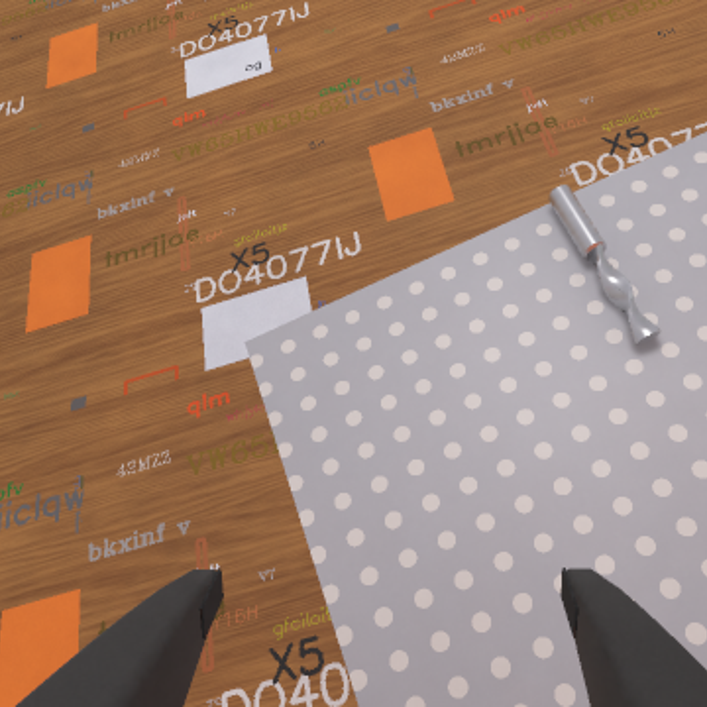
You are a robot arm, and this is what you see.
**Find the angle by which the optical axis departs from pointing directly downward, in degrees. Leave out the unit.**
34

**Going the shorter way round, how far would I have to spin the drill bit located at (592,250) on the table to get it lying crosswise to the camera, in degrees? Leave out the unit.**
73

